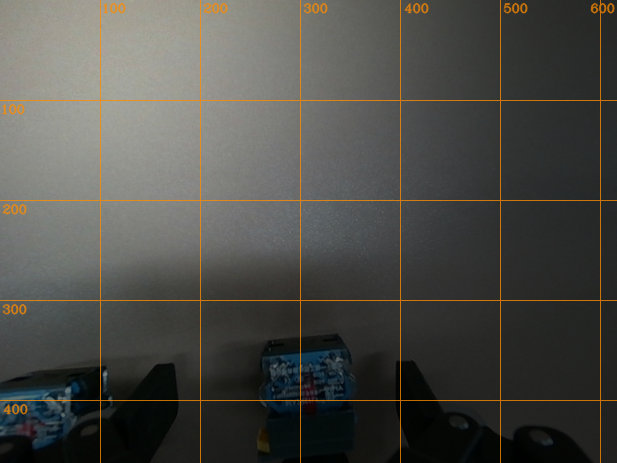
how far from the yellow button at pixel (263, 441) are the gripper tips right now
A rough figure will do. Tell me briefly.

About 3 cm.

